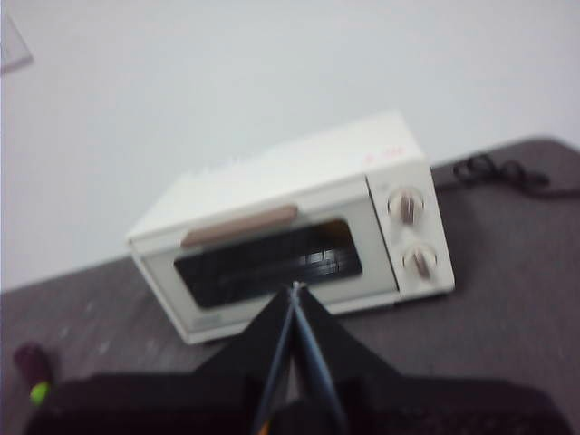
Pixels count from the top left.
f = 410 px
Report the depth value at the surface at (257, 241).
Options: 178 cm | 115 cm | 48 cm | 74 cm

48 cm

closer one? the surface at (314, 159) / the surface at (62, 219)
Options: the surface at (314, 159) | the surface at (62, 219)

the surface at (314, 159)

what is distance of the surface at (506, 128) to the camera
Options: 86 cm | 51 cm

86 cm

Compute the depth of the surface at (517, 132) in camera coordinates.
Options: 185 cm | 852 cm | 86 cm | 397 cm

86 cm

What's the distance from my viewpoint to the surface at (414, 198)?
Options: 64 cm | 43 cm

43 cm

